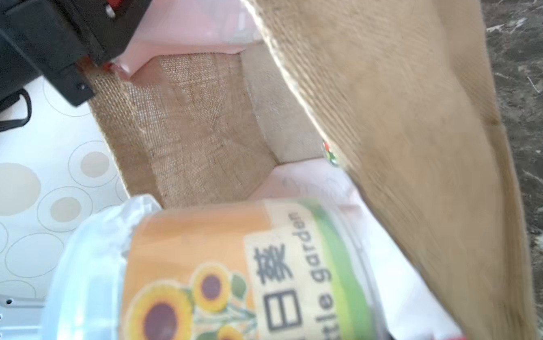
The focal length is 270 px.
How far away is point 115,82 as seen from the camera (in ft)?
0.58

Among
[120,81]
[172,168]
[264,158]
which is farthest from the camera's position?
[264,158]

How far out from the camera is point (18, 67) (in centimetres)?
11.5

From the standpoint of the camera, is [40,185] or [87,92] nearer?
[87,92]

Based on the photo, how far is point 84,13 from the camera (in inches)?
4.58

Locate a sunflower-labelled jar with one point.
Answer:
(235, 304)

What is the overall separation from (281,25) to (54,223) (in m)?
0.71

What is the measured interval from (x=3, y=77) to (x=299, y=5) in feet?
0.46

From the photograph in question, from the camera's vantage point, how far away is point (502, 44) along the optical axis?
0.43 metres

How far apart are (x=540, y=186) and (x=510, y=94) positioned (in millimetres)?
125

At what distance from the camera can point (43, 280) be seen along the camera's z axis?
588 millimetres

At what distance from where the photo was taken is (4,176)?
0.48 metres

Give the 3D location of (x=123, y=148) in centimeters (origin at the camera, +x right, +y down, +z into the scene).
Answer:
(-10.8, -1.5, 18.6)

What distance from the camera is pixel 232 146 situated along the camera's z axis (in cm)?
28.2

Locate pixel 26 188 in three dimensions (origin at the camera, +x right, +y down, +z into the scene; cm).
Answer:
(-50.0, 3.4, 50.6)

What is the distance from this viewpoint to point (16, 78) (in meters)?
0.12

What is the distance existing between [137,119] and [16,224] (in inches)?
21.77

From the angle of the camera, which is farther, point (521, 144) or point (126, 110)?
point (521, 144)
